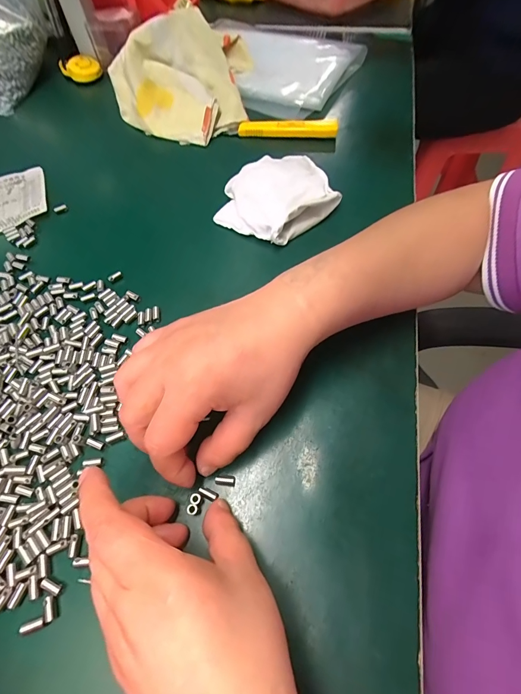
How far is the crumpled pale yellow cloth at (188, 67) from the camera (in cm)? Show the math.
Endpoints: (110, 65), (251, 64)
True size ≈ 16.9 cm
Size in the image = √((251 - 110)² + (65 - 64)²) = 141 px
Focal length ≈ 340 px
Distance = focal length · true size / size in the image = 340 · 16.9 / 141 = 40.8 cm
